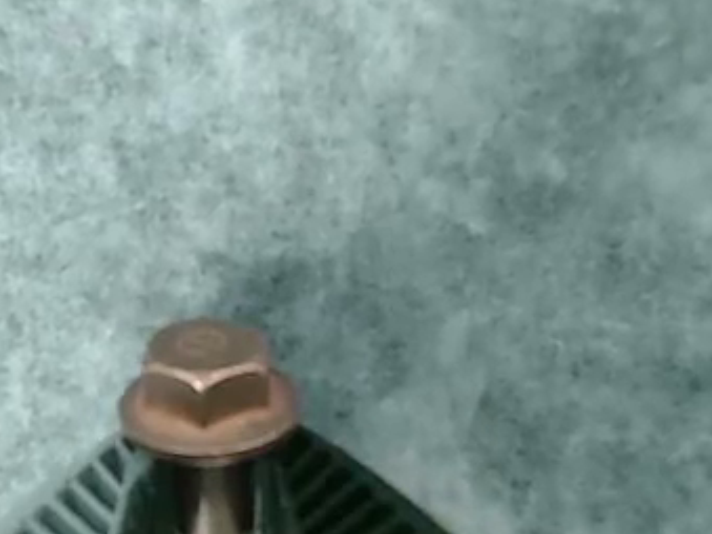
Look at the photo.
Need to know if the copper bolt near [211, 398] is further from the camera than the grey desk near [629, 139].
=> no
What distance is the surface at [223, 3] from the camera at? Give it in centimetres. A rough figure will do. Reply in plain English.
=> The camera sees the surface at [223, 3] at a depth of 13 centimetres.
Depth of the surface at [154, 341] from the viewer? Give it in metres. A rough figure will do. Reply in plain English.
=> The camera is separated from the surface at [154, 341] by 0.11 metres.
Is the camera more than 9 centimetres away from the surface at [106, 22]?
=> yes
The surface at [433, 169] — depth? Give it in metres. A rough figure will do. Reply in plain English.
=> The surface at [433, 169] appears at a camera distance of 0.13 metres.
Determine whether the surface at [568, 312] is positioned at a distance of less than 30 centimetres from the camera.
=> yes
